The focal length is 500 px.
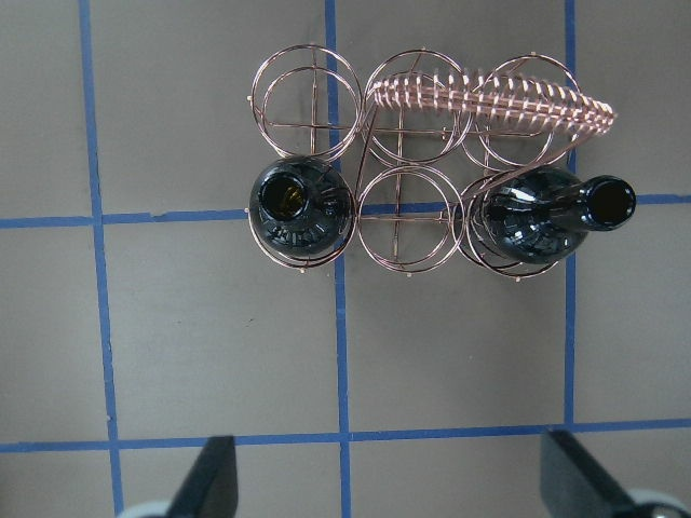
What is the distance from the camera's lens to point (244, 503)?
536 millimetres

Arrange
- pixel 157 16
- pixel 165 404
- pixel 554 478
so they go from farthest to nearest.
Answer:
pixel 165 404 → pixel 157 16 → pixel 554 478

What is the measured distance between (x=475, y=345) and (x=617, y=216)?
0.953ft

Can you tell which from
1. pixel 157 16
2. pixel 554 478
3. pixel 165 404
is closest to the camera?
pixel 554 478

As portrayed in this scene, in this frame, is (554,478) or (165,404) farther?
(165,404)

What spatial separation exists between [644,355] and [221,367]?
0.443 meters

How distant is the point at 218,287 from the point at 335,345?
0.442 feet

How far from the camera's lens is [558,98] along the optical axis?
0.189m

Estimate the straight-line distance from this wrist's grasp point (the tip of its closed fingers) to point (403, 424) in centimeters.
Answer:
39.0

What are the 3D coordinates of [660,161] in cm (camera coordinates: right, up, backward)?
(31.3, 9.6, -50.4)

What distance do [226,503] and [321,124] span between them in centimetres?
41.7

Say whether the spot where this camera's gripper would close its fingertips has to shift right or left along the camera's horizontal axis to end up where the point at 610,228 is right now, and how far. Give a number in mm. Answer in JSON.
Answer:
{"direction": "right", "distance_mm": 122}

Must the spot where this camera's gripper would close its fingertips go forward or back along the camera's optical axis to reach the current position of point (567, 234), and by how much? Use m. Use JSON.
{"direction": "forward", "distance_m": 0.161}

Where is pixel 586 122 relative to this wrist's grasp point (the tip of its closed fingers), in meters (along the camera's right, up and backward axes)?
(0.078, 0.111, -0.029)

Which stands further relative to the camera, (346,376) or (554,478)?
(346,376)

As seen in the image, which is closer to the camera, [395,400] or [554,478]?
[554,478]

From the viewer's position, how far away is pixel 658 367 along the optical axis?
1.718ft

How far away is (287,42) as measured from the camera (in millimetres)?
493

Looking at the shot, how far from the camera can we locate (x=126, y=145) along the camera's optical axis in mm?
500

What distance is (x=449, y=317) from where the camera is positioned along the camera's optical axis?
51.8 centimetres

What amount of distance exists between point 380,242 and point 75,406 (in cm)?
36.5

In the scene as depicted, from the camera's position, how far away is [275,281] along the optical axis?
0.514m

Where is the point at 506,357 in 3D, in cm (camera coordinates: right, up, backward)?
(16.2, -10.7, -52.2)

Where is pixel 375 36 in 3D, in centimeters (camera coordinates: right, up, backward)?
(2.3, 21.7, -49.2)

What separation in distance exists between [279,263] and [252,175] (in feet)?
0.307

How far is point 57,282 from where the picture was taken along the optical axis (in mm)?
512

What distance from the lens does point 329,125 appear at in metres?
0.499
